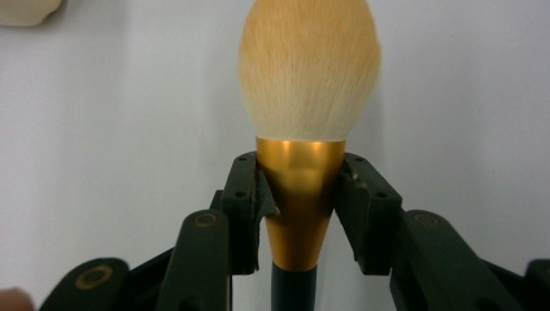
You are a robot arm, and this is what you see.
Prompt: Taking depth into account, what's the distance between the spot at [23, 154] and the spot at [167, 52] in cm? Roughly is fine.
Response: approximately 10 cm

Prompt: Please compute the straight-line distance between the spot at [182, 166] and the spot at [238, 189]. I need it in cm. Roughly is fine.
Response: approximately 8 cm

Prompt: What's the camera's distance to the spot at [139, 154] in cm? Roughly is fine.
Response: approximately 15 cm

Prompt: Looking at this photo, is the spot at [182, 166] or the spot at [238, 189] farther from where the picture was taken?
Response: the spot at [182, 166]

